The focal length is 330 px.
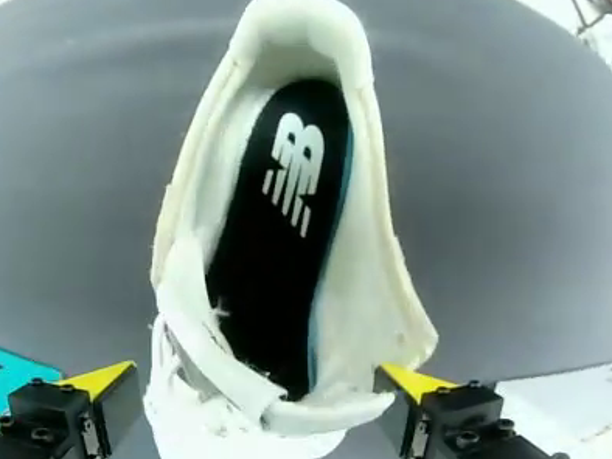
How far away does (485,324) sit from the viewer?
0.210 m

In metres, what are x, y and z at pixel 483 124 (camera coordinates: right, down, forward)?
(0.138, -0.080, 0.216)

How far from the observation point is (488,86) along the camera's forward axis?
218 mm

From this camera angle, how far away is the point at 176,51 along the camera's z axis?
0.202 meters

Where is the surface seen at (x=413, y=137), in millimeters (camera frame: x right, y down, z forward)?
(75, -63, 211)

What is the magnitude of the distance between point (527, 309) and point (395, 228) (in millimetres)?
136

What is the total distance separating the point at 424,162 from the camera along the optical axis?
8.29 inches

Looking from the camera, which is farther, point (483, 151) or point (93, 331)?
point (483, 151)

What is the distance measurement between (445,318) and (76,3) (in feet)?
1.355

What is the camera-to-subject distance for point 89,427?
0.190 feet

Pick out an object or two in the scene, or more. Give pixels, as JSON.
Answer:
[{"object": "black insole", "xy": [289, 222]}]

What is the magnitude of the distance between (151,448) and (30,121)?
0.289m

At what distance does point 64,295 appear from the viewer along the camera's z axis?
7.47 inches

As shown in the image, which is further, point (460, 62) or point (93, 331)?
point (460, 62)

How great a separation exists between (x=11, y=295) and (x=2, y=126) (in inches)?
6.11

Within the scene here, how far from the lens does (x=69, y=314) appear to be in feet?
0.622

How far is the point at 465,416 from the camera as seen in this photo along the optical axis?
0.226 feet
